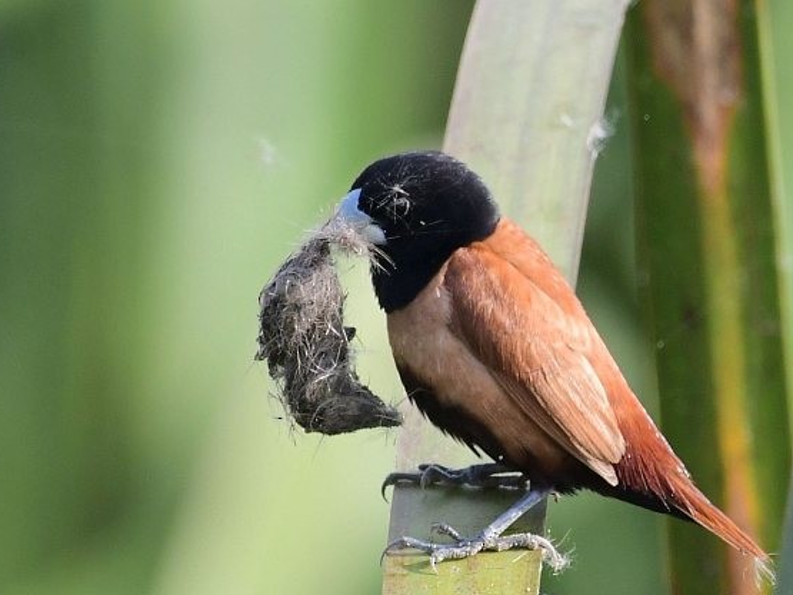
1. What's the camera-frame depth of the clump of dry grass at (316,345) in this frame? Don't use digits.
thirty-one centimetres
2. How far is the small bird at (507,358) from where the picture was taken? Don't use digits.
thirty-five centimetres
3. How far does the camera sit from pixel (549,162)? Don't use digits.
thirty-two centimetres
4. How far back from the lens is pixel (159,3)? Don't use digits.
thirty-four centimetres
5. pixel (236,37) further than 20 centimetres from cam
yes
